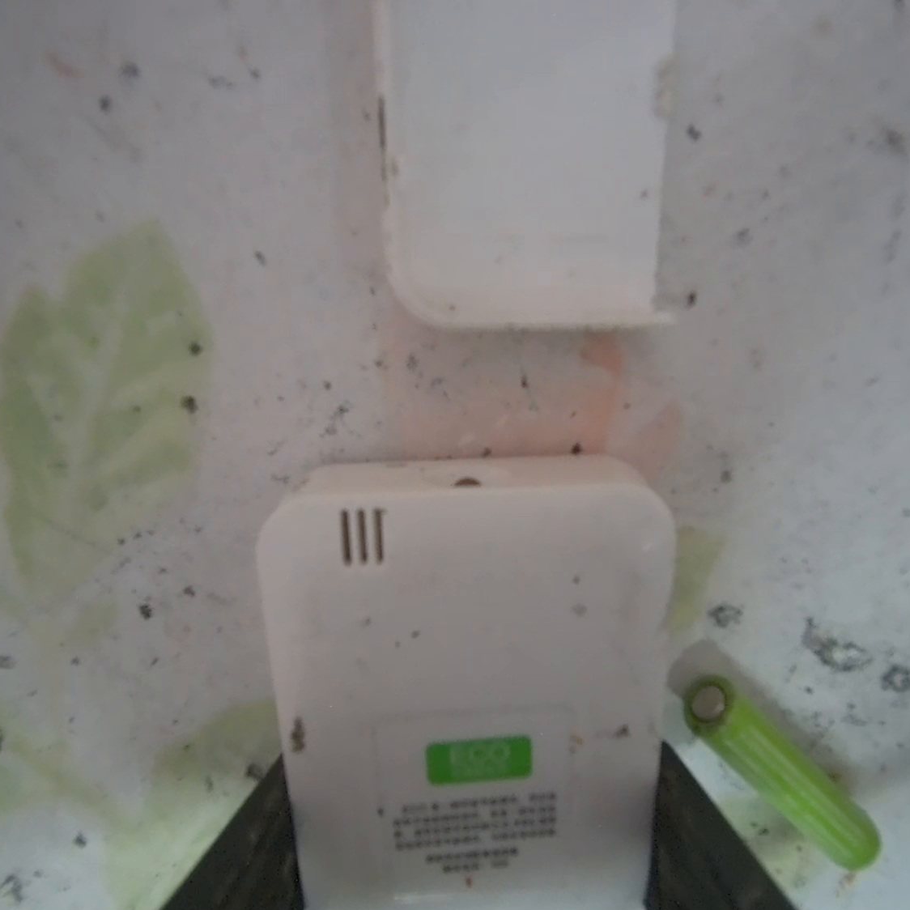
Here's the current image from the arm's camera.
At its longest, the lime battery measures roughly 4.5 centimetres.
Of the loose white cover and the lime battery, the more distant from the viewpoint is the lime battery.
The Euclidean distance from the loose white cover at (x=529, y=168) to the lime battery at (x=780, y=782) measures 9.9 centimetres.
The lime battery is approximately 1.0 centimetres in width.
